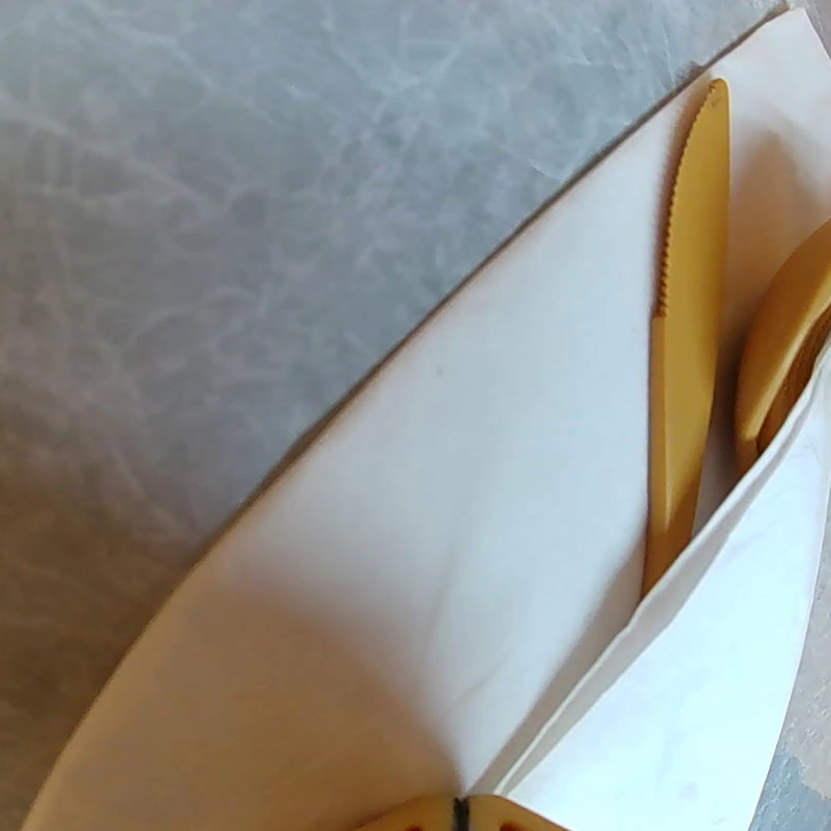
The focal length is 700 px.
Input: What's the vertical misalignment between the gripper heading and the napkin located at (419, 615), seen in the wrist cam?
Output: Just 32 millimeters up.
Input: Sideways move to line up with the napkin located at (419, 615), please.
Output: Roughly 3 millimeters to the right.
